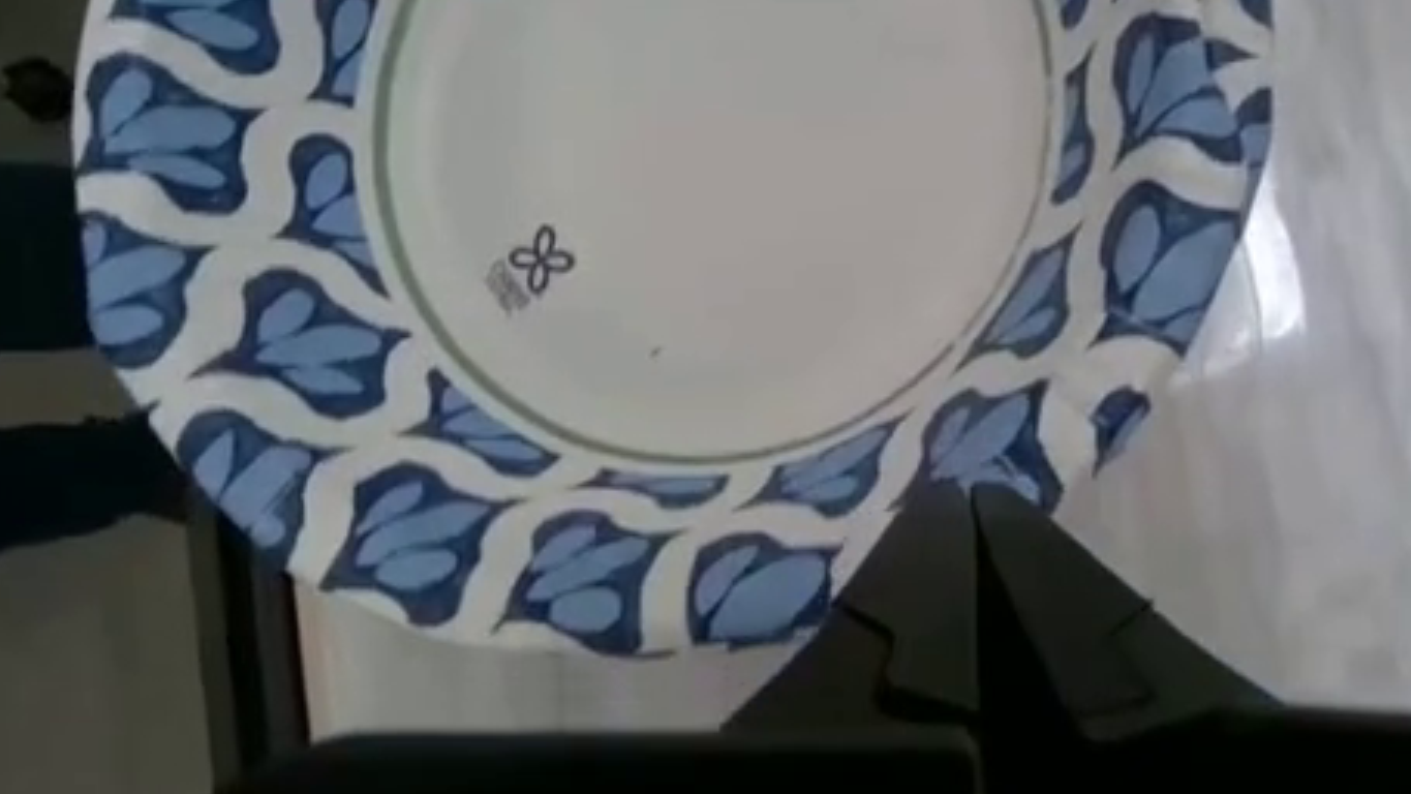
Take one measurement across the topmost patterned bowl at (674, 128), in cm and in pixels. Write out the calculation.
Physical size ≈ 17.3 cm
Edge pixels: (85, 223), (1238, 223)
Apparent size = 1238 - 85 = 1153 px
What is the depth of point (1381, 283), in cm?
15.3
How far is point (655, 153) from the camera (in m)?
0.179
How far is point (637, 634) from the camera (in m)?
0.139
